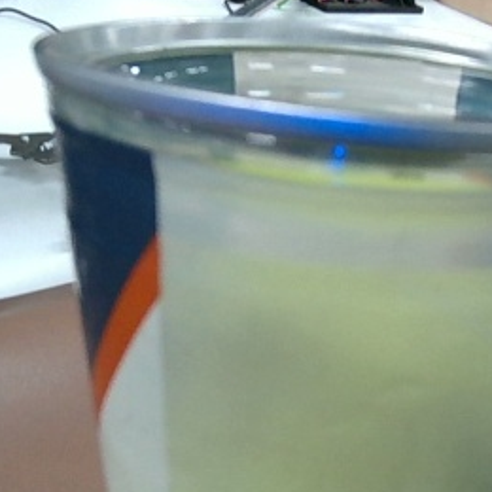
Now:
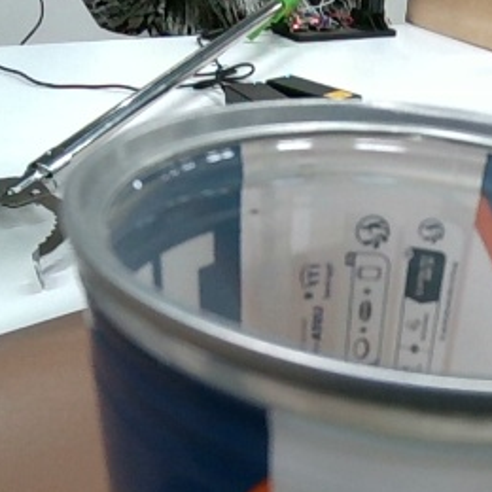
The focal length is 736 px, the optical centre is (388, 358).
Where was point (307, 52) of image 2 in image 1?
[332, 21]
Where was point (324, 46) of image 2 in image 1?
[350, 17]
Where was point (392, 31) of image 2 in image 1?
[419, 8]
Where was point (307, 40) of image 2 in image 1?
[334, 11]
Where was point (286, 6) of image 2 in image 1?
out of view
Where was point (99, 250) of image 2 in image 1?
moved
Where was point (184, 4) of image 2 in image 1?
out of view
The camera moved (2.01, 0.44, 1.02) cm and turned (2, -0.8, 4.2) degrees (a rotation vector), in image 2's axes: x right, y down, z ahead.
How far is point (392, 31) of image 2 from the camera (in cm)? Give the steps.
Same point in image 1: (419, 8)
Lens distortion: small
Without the rotation = (419, 8) rotated by (-2, 0.8, -4.2) degrees = (404, 37)
Parallax in x = 404 - 392 = 12 px
Pixels from centre = 404 - 388 = 16 px
Depth = (focal length × move right - pixels from centre × move ahead) / parallax = (736 × 2.01 - 16 × 1.02) / 12 = (1479.36 - 16.32) / 12 = 1463.04 / 12 = 121.9 cm
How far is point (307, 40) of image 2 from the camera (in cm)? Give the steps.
Same point in image 1: (334, 11)
Lens distortion: small
Without the rotation = (334, 11) rotated by (-2, 0.8, -4.2) degrees = (321, 47)
Parallax in x = 321 - 307 = 14 px
Pixels from centre = 321 - 388 = -67 px
Depth = (focal length × move right - pixels from centre × move ahead) / parallax = (736 × 2.01 - (-67) × 1.02) / 14 = (1479.36 - (-68.34)) / 14 = 1547.7 / 14 = 110.5 cm
